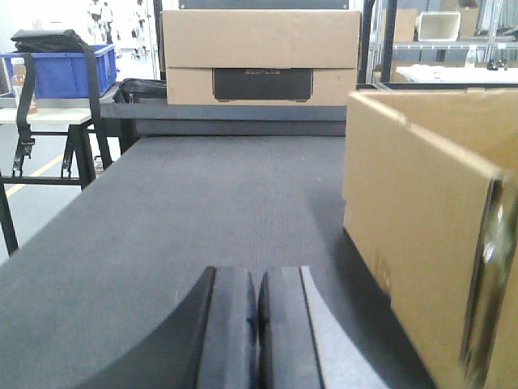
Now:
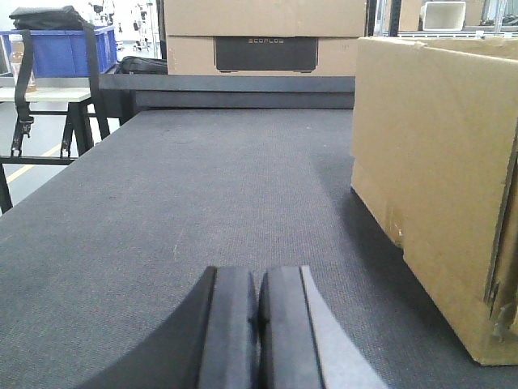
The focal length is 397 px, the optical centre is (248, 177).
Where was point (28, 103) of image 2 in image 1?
[30, 125]
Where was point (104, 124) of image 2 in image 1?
[104, 144]
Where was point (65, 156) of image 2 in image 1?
[65, 177]
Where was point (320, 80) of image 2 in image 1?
[315, 109]
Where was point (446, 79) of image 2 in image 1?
[424, 157]
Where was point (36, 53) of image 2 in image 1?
[37, 75]
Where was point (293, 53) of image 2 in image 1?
[289, 84]
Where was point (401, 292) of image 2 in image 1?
[387, 344]
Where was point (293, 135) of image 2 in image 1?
[289, 167]
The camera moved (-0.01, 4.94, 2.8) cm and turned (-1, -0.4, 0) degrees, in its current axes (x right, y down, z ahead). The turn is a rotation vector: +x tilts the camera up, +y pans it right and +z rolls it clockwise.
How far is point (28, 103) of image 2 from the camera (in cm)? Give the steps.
In image 1: (30, 125)
Lens distortion: small
Corrected for the turn = (30, 125) rotated by (1, 0.4, 0) degrees = (33, 118)
Disparity in y = 118 - 103 = 15 px
Pixels from centre = 118 - 177 = -59 px
Depth = (focal length * move down - pixels from centre * move ahead) / disparity = (397 * 4.94 - (-59) * 2.8) / 15 = (1961.18 - (-165.2)) / 15 = 2126.38 / 15 = 141.8 cm
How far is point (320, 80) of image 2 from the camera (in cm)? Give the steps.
In image 1: (315, 109)
Lens distortion: small
Corrected for the turn = (315, 109) rotated by (1, 0.4, 0) degrees = (318, 102)
Disparity in y = 102 - 80 = 22 px
Pixels from centre = 102 - 177 = -75 px
Depth = (focal length * move down - pixels from centre * move ahead) / disparity = (397 * 4.94 - (-75) * 2.8) / 22 = (1961.18 - (-210)) / 22 = 2171.18 / 22 = 98.7 cm
